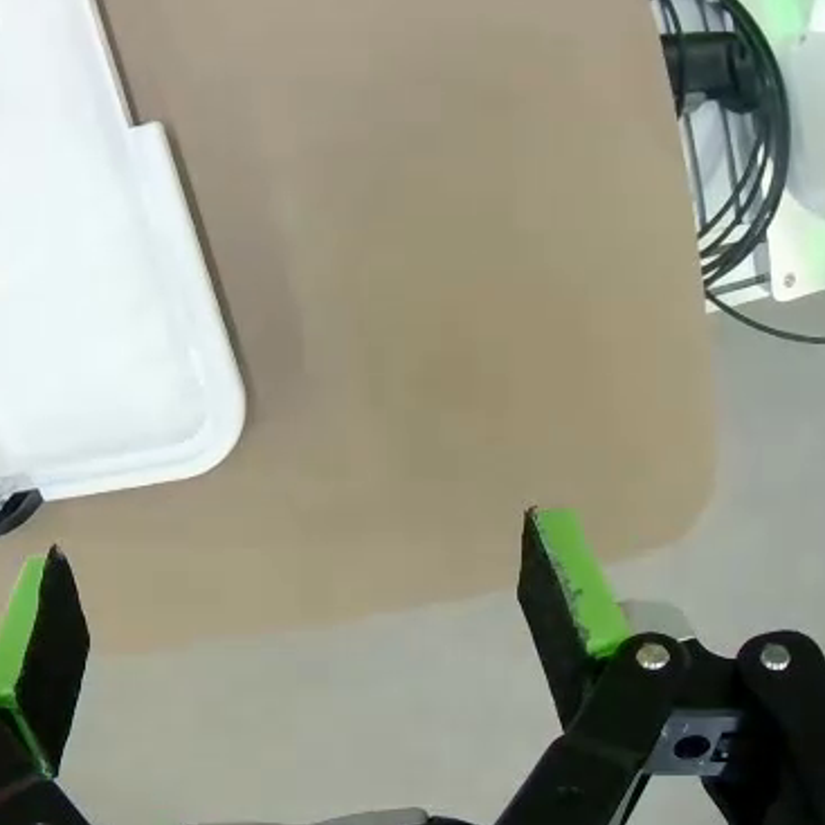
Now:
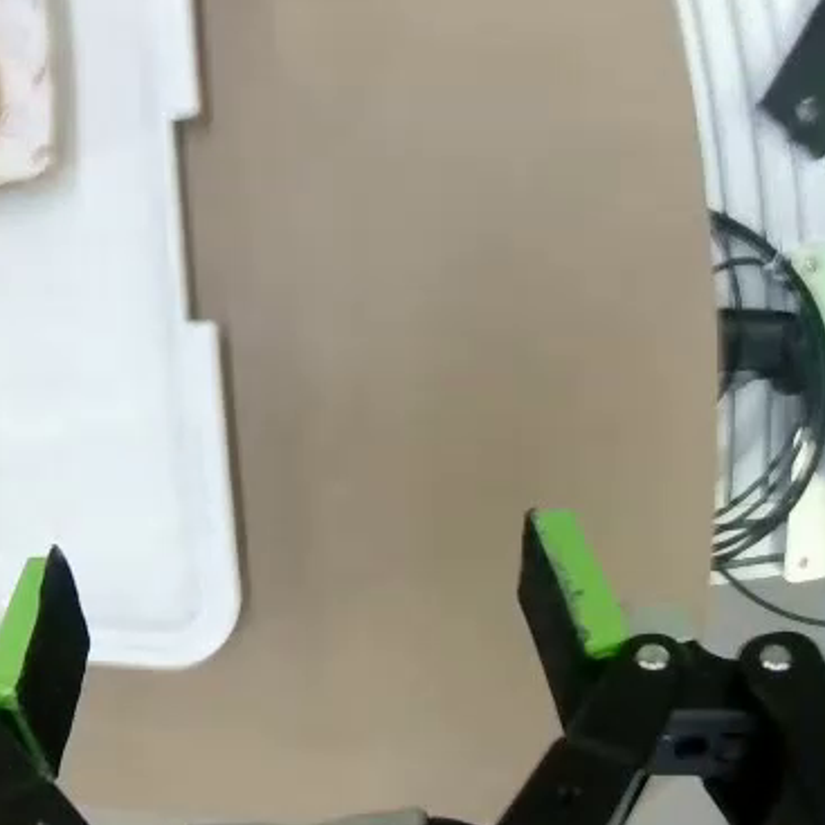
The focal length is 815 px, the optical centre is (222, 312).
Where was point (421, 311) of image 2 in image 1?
[360, 70]
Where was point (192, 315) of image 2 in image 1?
[134, 121]
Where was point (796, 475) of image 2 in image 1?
[766, 193]
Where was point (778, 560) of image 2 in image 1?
[764, 281]
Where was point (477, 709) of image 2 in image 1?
[496, 462]
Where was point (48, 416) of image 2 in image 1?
[11, 256]
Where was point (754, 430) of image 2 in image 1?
[715, 152]
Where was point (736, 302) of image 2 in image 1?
[674, 27]
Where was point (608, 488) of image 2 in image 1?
[581, 217]
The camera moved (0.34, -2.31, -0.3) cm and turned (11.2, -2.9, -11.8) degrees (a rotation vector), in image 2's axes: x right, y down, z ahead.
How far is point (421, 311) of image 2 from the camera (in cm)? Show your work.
Match in image 1: (360, 70)
Lens distortion: too large to triangulate
Estimated depth ≈ 38.5 cm
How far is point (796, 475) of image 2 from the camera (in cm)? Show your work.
Match in image 1: (766, 193)
Lens distortion: too large to triangulate
Estimated depth ≈ 43.1 cm
